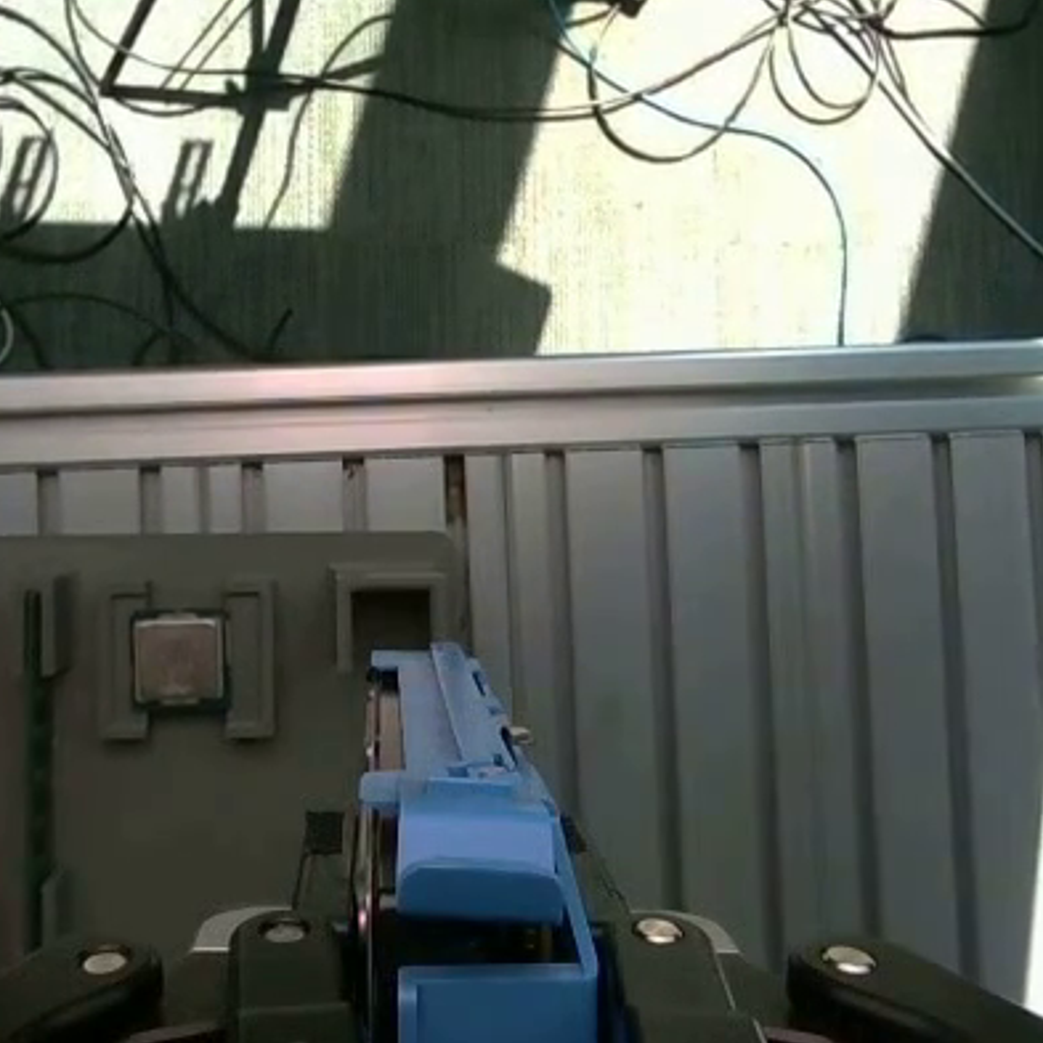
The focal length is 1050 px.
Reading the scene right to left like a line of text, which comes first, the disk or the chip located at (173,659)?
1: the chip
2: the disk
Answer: 2
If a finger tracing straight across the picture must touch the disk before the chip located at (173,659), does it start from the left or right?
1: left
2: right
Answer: 2
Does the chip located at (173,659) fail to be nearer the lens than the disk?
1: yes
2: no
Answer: 1
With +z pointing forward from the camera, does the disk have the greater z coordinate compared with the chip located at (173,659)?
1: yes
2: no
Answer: 2
